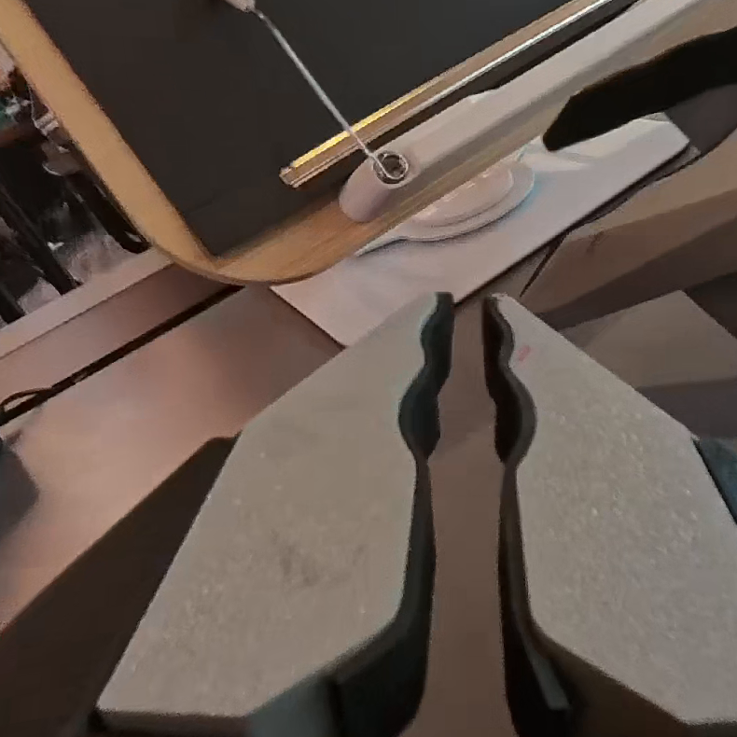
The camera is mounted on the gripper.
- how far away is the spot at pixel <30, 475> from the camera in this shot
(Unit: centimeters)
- approx. 40.1 centimeters
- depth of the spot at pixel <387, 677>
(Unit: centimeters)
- approx. 7.1 centimeters
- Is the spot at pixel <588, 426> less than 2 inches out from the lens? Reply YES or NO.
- NO
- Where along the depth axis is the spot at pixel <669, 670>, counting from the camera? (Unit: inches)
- approx. 2.6 inches
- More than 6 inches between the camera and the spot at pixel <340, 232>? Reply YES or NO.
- YES
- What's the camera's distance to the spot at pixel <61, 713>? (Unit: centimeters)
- approx. 6.9 centimeters
